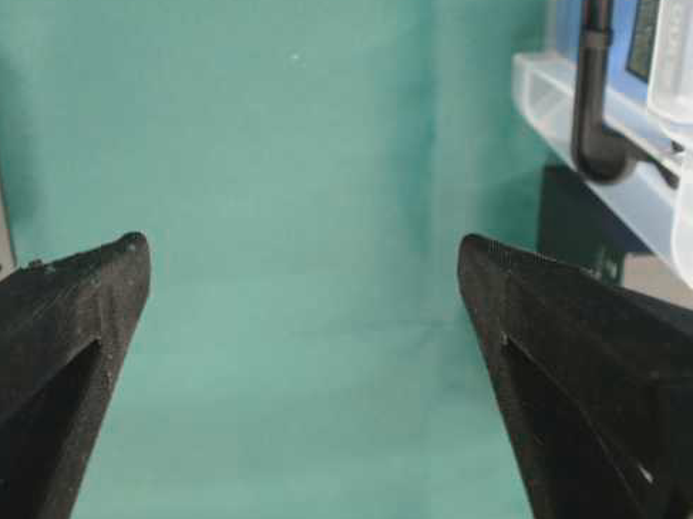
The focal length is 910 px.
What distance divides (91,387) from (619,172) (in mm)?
195

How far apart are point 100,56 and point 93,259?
21.9 centimetres

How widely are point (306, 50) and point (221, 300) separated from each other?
117 mm

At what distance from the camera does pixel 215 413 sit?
42.4 cm

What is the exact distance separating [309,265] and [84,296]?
26.6 cm

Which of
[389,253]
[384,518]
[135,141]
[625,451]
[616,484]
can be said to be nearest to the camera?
[625,451]

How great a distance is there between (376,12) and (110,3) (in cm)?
10.2

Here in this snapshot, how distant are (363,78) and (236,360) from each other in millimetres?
141

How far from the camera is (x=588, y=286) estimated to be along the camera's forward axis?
129 millimetres

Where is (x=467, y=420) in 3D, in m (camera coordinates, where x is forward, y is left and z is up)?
(0.451, -0.059, -0.078)

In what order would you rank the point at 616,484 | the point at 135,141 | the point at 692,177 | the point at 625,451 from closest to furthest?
the point at 625,451 → the point at 616,484 → the point at 692,177 → the point at 135,141

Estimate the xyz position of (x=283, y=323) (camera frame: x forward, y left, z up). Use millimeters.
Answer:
(408, 28, -29)

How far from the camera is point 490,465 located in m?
0.466

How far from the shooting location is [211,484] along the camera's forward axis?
1.453ft

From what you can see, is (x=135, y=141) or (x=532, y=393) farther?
(x=135, y=141)

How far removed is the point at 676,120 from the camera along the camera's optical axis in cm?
22.7

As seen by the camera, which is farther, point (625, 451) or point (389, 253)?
point (389, 253)

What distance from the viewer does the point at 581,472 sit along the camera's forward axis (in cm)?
12.9

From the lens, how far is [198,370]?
41.2 centimetres

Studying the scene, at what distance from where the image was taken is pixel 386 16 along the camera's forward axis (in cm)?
35.2

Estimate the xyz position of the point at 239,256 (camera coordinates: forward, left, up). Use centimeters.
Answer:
(38.9, 4.6, 0.1)

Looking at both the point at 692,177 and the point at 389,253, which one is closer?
the point at 692,177

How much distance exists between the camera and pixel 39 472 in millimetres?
128
